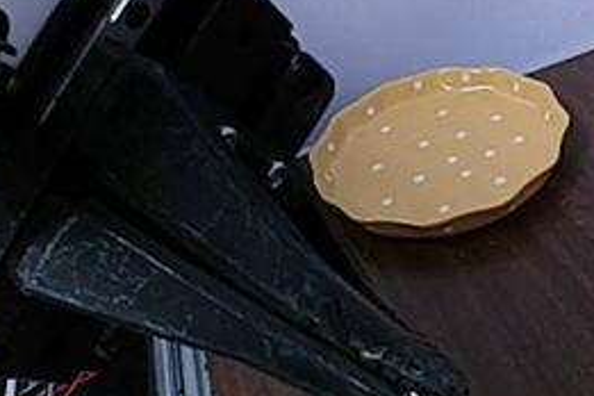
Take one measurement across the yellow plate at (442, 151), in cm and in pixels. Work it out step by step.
Real size ≈ 18.9 cm
Edge pixels: (312, 152), (558, 152)
Apparent size = 558 - 312 = 246 px
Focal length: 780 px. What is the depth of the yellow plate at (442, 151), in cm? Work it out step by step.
Distance = focal length × real size / apparent size = 780 × 18.9 / 246 = 59.9 cm
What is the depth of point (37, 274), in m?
0.125
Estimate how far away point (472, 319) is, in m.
0.450
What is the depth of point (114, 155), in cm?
12.8
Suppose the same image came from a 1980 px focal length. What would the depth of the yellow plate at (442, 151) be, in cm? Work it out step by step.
Distance = focal length × real size / apparent size = 1980 × 18.9 / 246 = 152.1 cm
